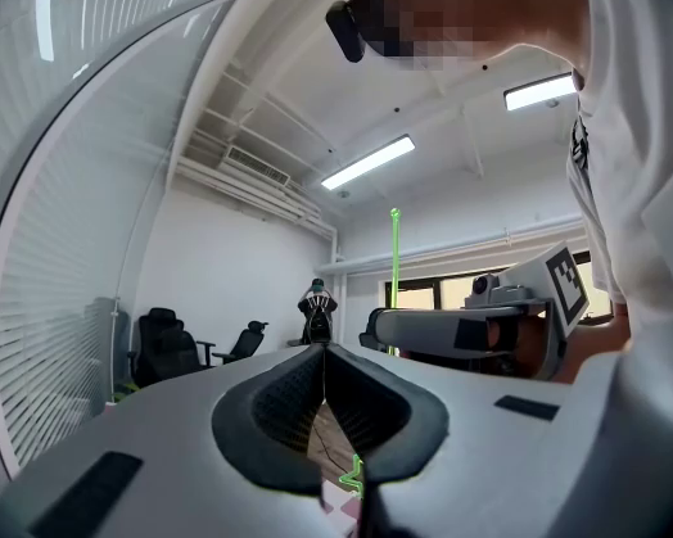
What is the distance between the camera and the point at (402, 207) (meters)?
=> Around 3.16 meters.
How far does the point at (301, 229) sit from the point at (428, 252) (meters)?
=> Approximately 2.29 meters.
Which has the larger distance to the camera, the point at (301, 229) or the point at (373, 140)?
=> I think the point at (301, 229).
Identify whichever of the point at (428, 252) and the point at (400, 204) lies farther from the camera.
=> The farther one is the point at (400, 204).
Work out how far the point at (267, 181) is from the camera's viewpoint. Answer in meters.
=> Somewhere near 2.36 meters.
